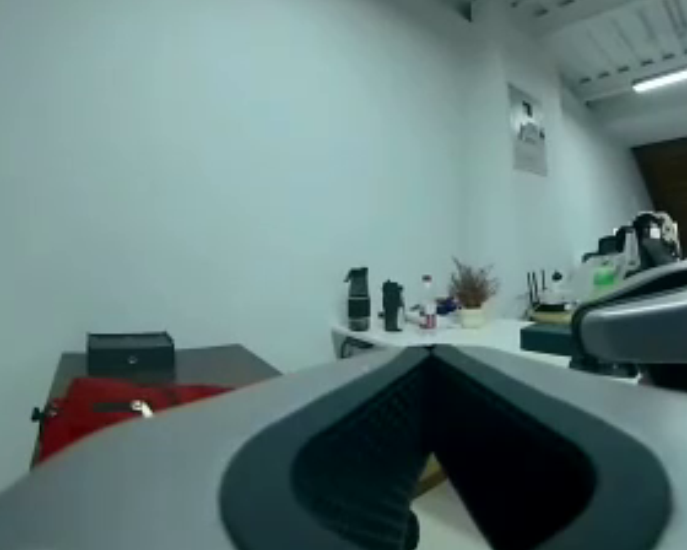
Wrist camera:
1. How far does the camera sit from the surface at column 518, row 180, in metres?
The camera is 2.041 m from the surface at column 518, row 180.
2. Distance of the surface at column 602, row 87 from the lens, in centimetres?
Looks like 314.7 cm.
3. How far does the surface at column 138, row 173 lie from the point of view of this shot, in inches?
Its depth is about 45.6 in.
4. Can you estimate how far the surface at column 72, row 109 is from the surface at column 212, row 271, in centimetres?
Roughly 70.8 cm.
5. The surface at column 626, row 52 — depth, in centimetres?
I'd estimate 254.8 cm.
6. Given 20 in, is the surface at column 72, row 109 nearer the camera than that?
no
